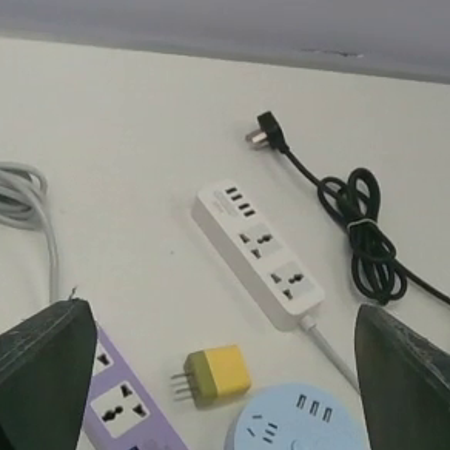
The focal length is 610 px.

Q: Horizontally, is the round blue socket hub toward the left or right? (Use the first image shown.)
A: right
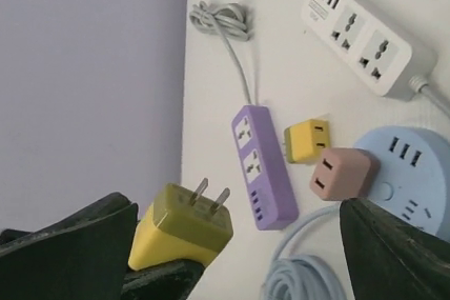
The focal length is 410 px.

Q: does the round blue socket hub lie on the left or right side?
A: right
